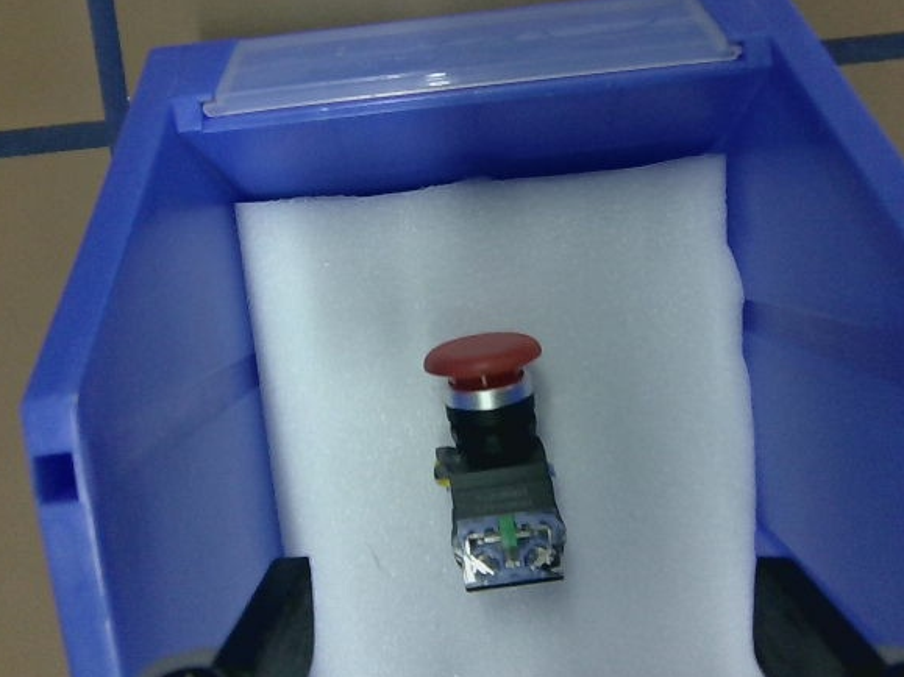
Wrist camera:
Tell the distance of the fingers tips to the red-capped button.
0.076m.
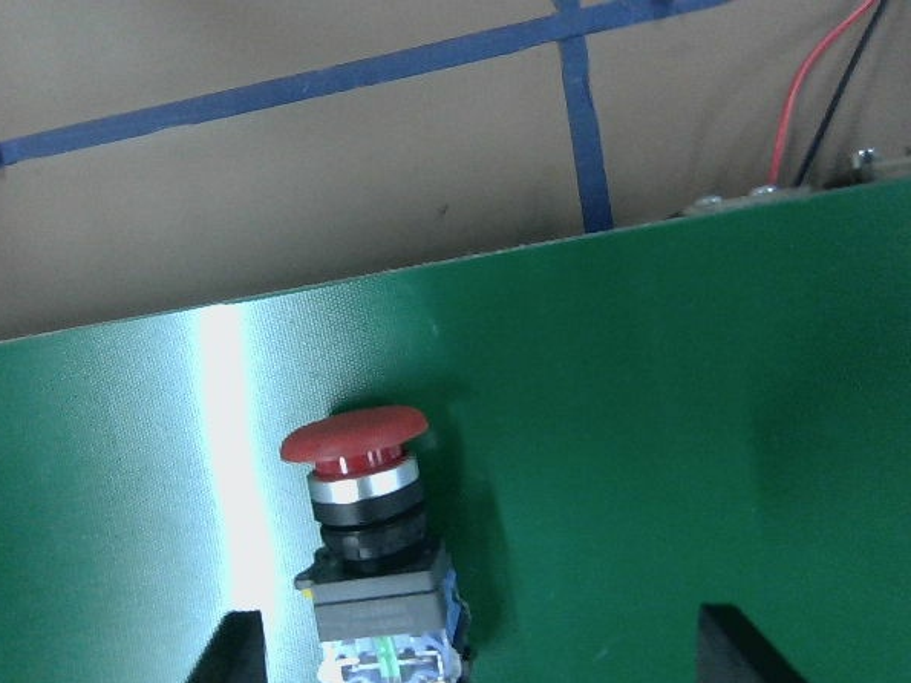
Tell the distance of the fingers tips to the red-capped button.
0.054m.
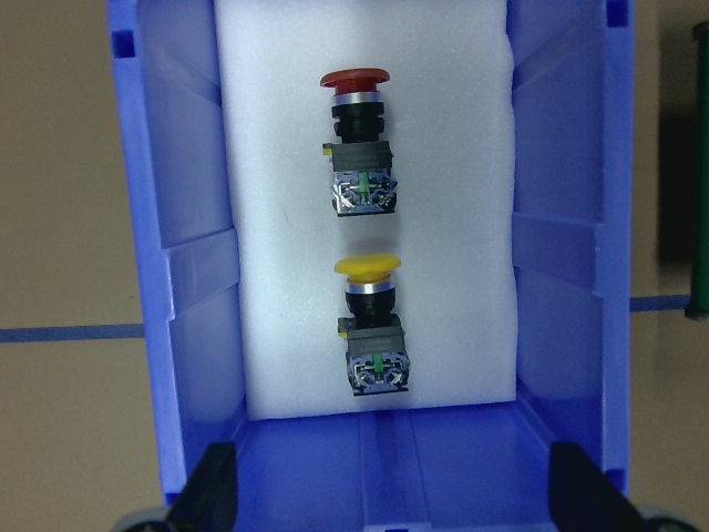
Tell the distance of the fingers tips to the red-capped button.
0.193m.
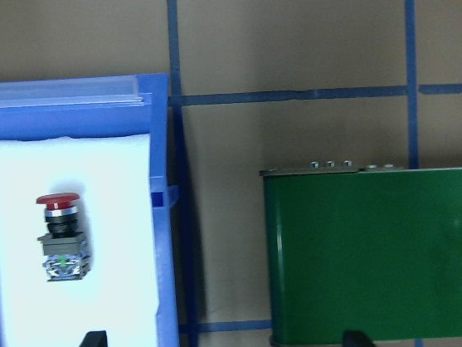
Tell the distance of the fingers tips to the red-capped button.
0.233m.
